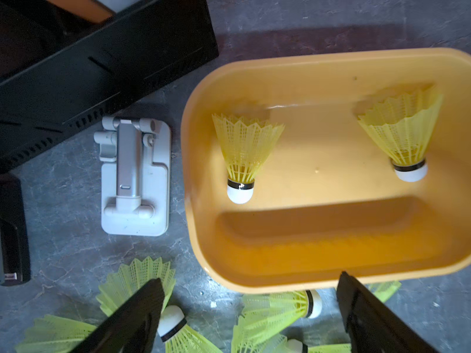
the shuttlecock near 248,137 vert. offset from the gripper axis, wrist cam: up: 4 cm
the shuttlecock near 248,137 forward separation from fingertips along the gripper's pointing direction: 9 cm
the shallow orange-yellow plastic storage box near 333,216 left-right relation to gripper: right
camera-to-shallow orange-yellow plastic storage box near 333,216 distance: 22 cm
